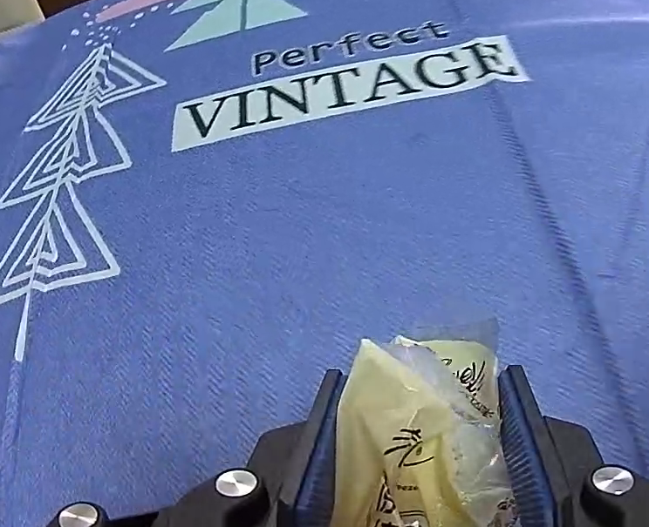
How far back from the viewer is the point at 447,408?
0.342ft

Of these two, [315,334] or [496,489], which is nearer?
[496,489]

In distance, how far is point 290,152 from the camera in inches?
8.83

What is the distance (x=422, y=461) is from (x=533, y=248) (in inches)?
4.03

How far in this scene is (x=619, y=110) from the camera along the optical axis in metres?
0.202

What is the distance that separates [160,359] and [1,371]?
81mm

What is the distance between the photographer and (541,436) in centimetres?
8.8

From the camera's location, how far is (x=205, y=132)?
244 mm

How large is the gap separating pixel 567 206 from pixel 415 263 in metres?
0.061

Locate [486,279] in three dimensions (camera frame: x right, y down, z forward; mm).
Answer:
(53, 5, 172)

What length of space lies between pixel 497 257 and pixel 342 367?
0.211 feet

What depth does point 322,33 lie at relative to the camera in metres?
0.273

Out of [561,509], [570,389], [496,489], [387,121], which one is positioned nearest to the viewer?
[561,509]

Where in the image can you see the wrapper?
(414, 483)

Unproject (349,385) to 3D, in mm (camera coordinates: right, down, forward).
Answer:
(5, 25, 107)

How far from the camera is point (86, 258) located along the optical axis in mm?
216

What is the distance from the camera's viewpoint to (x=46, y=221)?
0.765ft

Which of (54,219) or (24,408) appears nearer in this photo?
(24,408)
